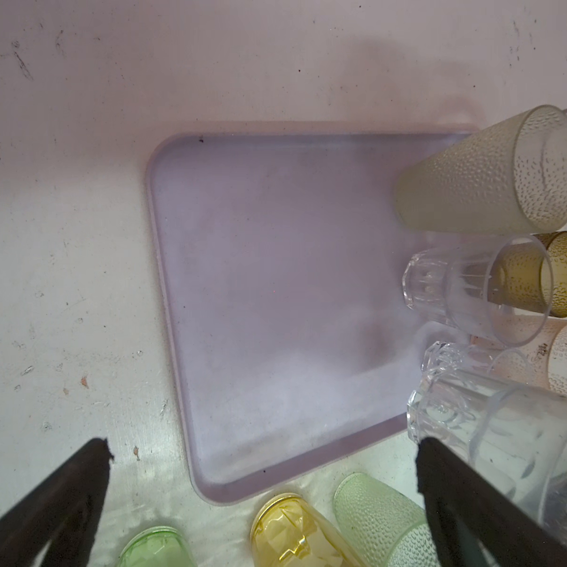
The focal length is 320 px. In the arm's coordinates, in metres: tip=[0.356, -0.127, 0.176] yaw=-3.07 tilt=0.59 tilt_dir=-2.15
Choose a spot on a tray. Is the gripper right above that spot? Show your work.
Tray: pixel (299, 339)
Spot straight below the gripper: (183, 347)
Error right in the picture ≈ 0.100 m
Error up in the picture ≈ -0.002 m
Picture right, in the arm's axes = (cos(yaw), sin(yaw)) = (cos(-3.07), sin(-3.07)) = (-0.997, -0.072)
Picture up, in the arm's axes = (-sin(yaw), cos(yaw)) = (0.072, -0.997)
Move = error right * picture right + error up * picture up = 0.100 * (-0.997, -0.072) + (-0.002) * (0.072, -0.997) = (-0.100, -0.005) m
New position = tip + move = (0.356, -0.127) + (-0.100, -0.005) = (0.256, -0.132) m
Distance to move = sqrt((-0.100)^2 + (-0.005)^2) = 0.100 m
Lined up (within 0.02 m)? 0.100 >= 0.02, so no
